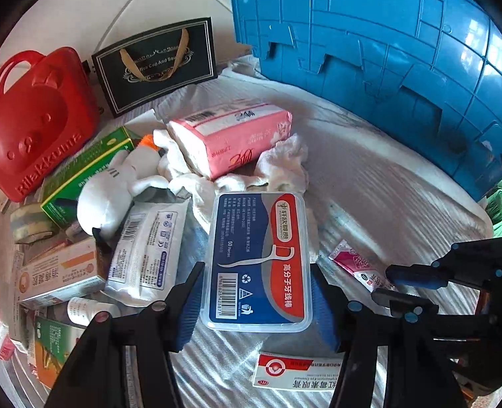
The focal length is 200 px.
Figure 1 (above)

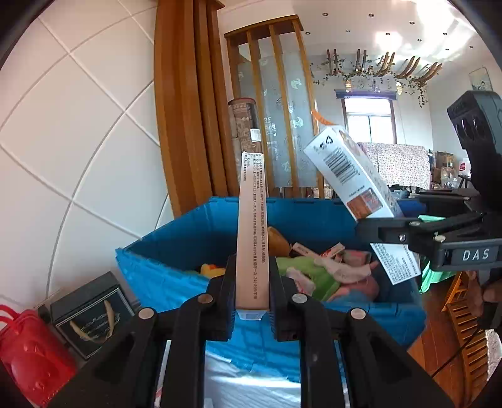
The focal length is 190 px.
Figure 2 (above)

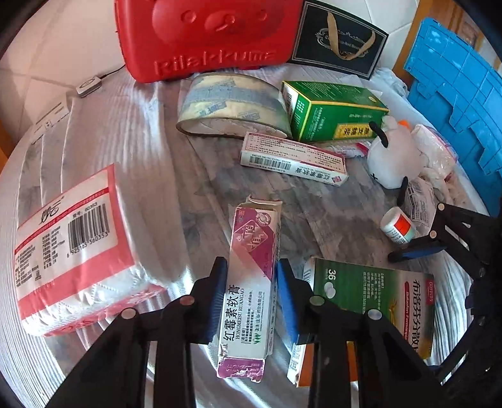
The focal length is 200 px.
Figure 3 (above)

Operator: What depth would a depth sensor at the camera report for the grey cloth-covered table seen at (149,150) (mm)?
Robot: 173
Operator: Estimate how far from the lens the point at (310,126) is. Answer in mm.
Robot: 180
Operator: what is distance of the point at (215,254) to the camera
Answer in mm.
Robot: 131
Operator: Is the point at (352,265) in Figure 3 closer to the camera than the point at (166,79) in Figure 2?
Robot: yes
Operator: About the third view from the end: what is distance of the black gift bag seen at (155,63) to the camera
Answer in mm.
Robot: 332
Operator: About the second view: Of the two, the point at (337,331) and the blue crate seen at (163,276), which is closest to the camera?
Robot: point at (337,331)
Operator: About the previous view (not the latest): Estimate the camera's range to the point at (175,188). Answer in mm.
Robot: 780
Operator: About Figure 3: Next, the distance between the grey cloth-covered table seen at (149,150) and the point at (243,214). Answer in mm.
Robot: 128
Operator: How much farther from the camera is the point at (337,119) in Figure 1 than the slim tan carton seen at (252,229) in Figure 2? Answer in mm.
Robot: 169
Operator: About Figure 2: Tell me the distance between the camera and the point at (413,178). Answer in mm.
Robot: 2446
